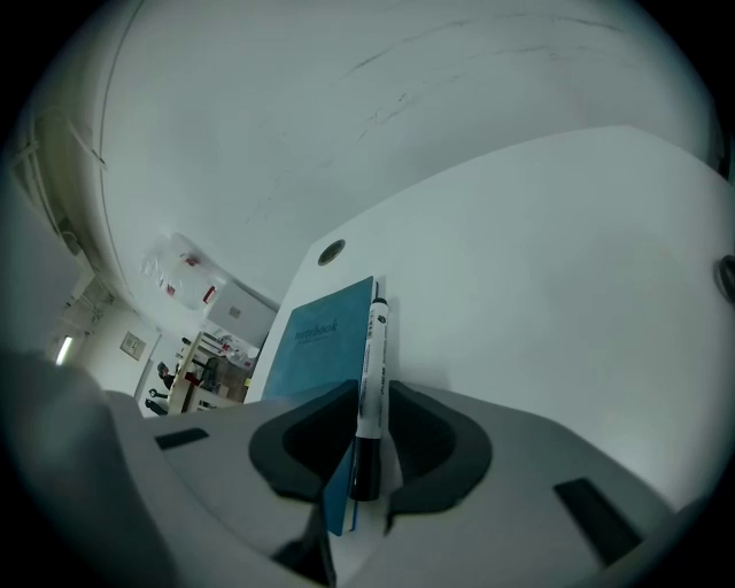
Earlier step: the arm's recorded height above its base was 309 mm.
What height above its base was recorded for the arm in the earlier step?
The recorded height was 309 mm.
Along the optical axis, what's the offset from point x=386, y=405 to point x=309, y=358? No need to be exact.
Approx. 50 mm
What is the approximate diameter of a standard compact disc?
About 12 centimetres.
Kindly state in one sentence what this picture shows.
The picture shows a wide-angle view of a gripper closing around a marker beside a teal notebook on a white table.
does point x=253, y=177 sit closer to the lens than the black-and-white marker pen at x=371, y=369 does
Return a boolean.
False
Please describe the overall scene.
A gripper with dark jaws is positioned over a white table, where a teal notebook and a marker lie. A white wall with some scuff marks rises behind the table. Further away on the left, there are plastic-wrapped items and part of a cluttered room.
distance from camera to point x=428, y=246? No need to be exact.
Approx. 182 mm
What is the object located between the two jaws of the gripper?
It is a white marker pen with a black cap.
